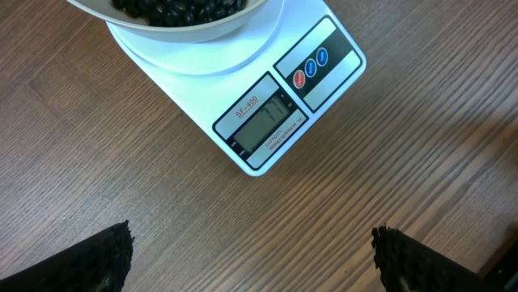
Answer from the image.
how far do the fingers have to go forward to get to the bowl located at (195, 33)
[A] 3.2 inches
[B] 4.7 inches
[A] 3.2 inches
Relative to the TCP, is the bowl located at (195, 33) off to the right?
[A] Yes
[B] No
[B] No
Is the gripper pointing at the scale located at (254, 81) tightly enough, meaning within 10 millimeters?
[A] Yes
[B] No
[B] No
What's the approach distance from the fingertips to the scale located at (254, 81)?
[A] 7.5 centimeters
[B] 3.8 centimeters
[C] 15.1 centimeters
[C] 15.1 centimeters
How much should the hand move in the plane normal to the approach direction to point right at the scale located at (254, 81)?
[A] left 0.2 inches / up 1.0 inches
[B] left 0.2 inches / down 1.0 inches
[A] left 0.2 inches / up 1.0 inches
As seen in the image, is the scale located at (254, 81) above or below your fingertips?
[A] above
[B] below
[A] above
